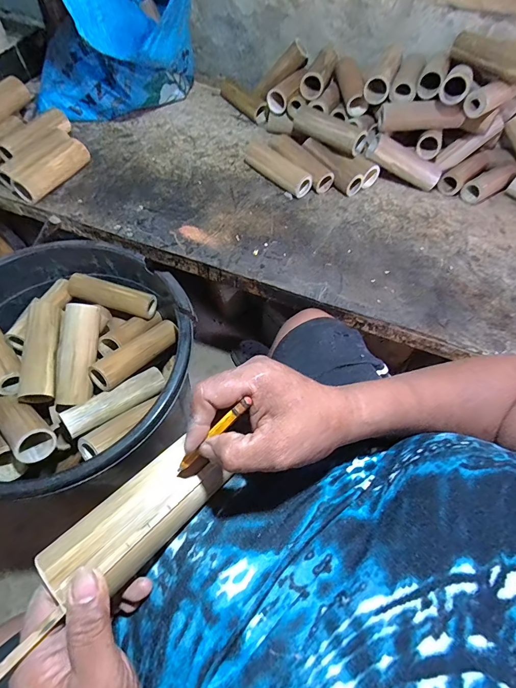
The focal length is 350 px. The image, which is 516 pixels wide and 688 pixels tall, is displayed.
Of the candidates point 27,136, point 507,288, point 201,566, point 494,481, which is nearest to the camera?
point 494,481

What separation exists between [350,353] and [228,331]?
2.450 ft

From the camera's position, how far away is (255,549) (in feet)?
0.838

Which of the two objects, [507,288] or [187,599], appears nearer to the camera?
[187,599]

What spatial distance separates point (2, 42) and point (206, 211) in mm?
774

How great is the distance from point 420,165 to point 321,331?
525 mm

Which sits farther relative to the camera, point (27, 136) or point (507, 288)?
point (27, 136)

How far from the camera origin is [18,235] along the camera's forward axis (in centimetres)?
112.7

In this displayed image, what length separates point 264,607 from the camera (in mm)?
228

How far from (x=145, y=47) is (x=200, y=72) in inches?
17.91

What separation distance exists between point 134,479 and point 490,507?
0.242 metres

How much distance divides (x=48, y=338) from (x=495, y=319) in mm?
834

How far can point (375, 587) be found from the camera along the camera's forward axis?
8.20 inches

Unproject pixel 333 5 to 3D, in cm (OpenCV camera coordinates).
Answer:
(18.3, -81.7, 85.6)

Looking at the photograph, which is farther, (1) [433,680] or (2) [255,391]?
(2) [255,391]

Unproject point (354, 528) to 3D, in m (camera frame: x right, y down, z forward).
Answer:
(0.069, 0.132, 0.254)

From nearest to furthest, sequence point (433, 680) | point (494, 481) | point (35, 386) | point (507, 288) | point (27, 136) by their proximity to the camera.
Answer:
point (433, 680), point (494, 481), point (35, 386), point (507, 288), point (27, 136)

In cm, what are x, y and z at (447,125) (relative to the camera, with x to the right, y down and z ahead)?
(44.7, -51.5, 83.6)

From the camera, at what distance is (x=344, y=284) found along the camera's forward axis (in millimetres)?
706

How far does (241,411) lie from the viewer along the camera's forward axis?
242 millimetres

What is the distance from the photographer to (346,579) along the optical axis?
8.89 inches

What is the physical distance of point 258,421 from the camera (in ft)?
0.803

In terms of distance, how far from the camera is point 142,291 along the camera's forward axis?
30.30 inches
